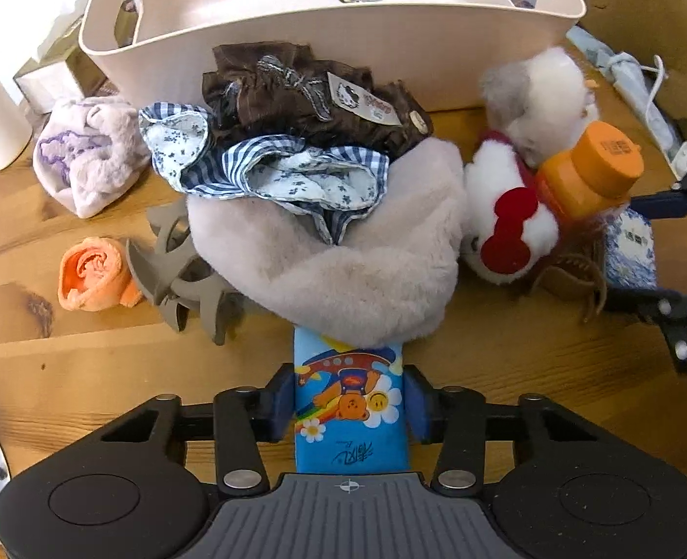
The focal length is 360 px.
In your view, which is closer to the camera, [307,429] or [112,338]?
[307,429]

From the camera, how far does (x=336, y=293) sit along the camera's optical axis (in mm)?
132

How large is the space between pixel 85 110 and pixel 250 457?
241 millimetres

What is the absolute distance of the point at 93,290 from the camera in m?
0.155

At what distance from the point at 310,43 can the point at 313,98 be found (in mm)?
32

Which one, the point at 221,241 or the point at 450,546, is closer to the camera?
the point at 450,546

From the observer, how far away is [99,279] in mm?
163

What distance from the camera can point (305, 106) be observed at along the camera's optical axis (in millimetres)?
148

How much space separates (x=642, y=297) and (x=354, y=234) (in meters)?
0.157

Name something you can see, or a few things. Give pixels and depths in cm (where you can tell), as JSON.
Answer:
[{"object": "beige fluffy hat", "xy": [342, 259], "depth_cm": 13.6}, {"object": "lilac hat", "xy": [85, 154], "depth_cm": 18.4}, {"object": "beige bin", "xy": [302, 10], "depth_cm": 12.9}, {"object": "red-bow plush", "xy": [512, 230]}, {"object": "blue cartoon tissue pack", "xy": [350, 423], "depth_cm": 12.0}, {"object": "orange cloth roll", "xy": [91, 273], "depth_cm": 16.4}]

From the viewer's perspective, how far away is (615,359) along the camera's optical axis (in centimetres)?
15.8

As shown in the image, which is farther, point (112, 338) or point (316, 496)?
point (112, 338)

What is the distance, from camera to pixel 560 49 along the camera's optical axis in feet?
0.525

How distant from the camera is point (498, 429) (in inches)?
3.37

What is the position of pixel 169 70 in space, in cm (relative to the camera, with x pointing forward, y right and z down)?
(14.2, -8.5, -10.3)

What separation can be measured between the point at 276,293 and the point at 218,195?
45 mm

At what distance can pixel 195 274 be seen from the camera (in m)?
0.161

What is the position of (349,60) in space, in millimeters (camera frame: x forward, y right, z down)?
(164, 3, -114)
